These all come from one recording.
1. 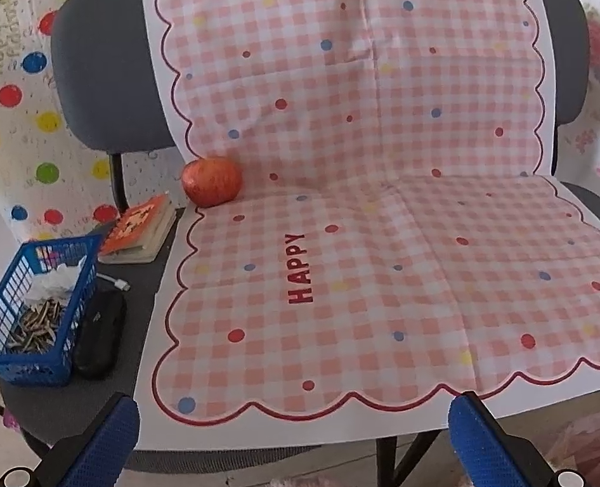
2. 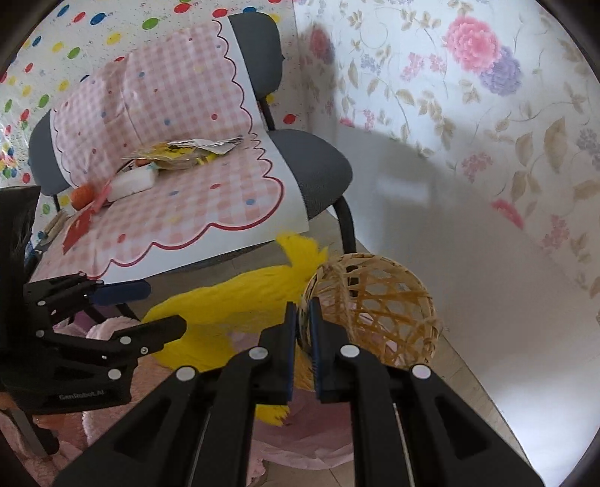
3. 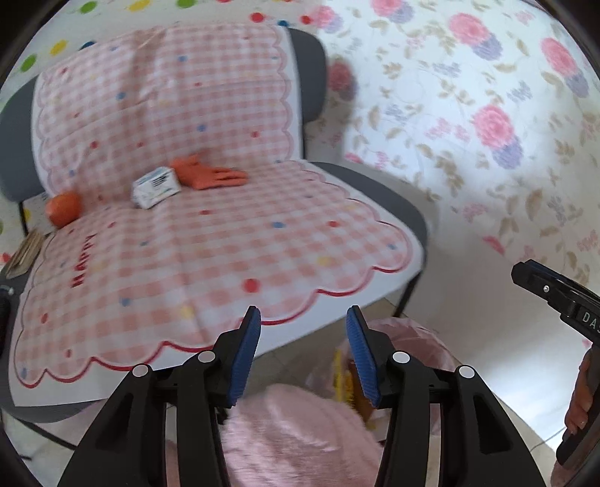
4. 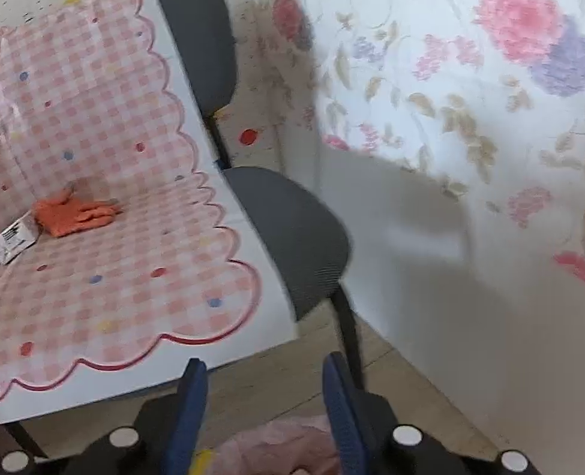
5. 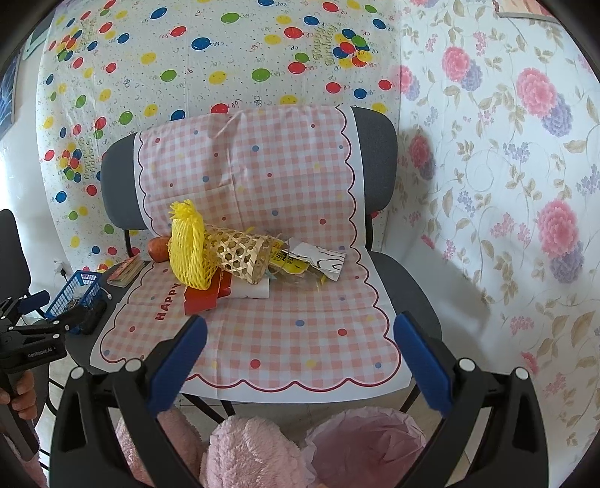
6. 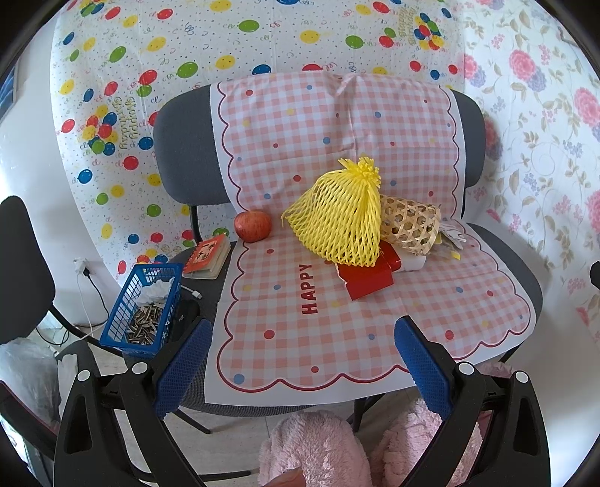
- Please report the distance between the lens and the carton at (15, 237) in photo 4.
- 40.2cm
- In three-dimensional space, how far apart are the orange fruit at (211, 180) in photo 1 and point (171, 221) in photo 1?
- 7.6cm
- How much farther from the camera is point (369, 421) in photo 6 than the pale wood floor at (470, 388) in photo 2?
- 12.9cm
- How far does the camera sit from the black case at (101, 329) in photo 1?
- 32.0cm
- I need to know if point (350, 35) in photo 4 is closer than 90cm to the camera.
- yes
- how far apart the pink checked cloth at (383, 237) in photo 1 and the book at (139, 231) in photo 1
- 28.1cm
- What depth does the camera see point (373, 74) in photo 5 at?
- 54.8cm
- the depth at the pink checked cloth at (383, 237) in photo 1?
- 42.5cm
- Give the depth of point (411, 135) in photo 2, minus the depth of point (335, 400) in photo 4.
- 30.8cm
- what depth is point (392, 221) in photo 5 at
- 84.8cm
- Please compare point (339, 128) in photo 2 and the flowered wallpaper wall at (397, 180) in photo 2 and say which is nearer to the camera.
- the flowered wallpaper wall at (397, 180) in photo 2
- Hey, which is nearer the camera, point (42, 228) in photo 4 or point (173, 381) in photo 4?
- point (173, 381) in photo 4
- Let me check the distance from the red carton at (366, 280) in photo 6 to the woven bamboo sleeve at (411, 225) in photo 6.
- 10.5cm
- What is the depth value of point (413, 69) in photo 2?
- 30.0cm
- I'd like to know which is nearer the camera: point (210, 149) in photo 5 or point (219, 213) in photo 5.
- point (210, 149) in photo 5
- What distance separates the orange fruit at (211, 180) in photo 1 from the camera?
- 50.1cm
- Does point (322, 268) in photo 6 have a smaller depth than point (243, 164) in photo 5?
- yes
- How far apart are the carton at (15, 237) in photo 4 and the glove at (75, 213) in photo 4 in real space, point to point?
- 9.7cm
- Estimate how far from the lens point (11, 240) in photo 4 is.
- 39.9cm
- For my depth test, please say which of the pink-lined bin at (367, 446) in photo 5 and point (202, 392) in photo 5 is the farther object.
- the pink-lined bin at (367, 446) in photo 5
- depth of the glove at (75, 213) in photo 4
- 46.5cm
